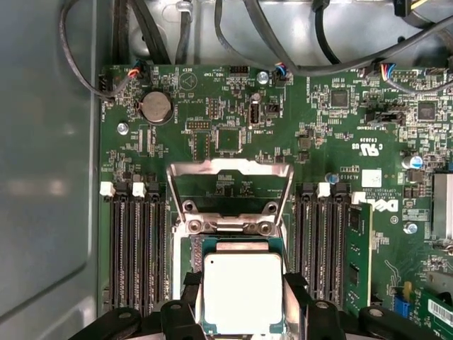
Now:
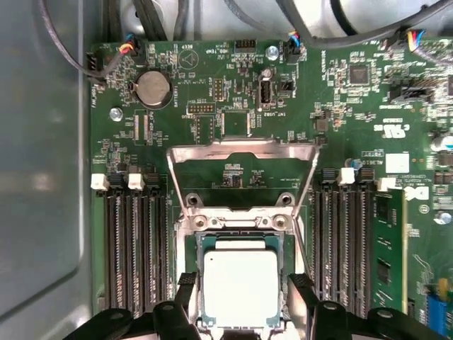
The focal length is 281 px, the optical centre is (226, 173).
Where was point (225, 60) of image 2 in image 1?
[220, 83]
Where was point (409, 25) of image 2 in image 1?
[383, 58]
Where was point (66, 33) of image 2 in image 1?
[81, 57]
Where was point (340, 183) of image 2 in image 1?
[318, 196]
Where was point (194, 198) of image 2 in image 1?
[190, 204]
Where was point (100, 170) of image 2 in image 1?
[107, 177]
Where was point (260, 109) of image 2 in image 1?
[250, 127]
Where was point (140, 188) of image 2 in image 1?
[142, 195]
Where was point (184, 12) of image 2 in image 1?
[185, 38]
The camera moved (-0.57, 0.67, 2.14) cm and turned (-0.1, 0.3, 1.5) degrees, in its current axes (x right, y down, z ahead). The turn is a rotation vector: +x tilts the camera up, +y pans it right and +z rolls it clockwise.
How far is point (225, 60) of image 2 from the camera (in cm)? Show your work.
In image 1: (220, 83)
Lens distortion: small
Without the rotation = (220, 83) rotated by (0.1, -0.3, -1.5) degrees = (216, 83)
Parallax in y = 83 − 60 = 23 px
Pixels from centre = 83 − 173 = -90 px
Depth = (focal length × move down − pixels from centre × move ahead) / parallax = (281 × 0.67 − (-90) × 2.14) / 23 = (188.27 − (-192.6)) / 23 = 380.87 / 23 = 16.6 cm
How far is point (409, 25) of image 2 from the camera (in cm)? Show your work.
In image 1: (383, 58)
Lens distortion: small
Without the rotation = (383, 58) rotated by (0.1, -0.3, -1.5) degrees = (378, 54)
Parallax in x = 378 − 409 = -31 px
Pixels from centre = 378 − 226 = 152 px
Depth = (focal length × move right − pixels from centre × move ahead) / parallax = (281 × (-0.57) − 152 × 2.14) / (-31) = (-160.17 − 325.28) / (-31) = -485.45 / (-31) = 15.7 cm
